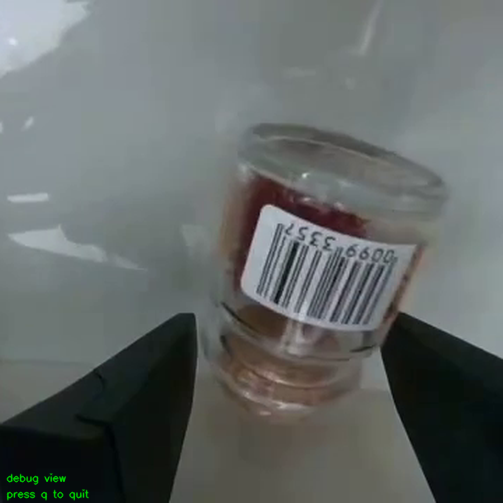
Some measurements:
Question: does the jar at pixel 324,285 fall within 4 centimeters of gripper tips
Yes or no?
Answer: yes

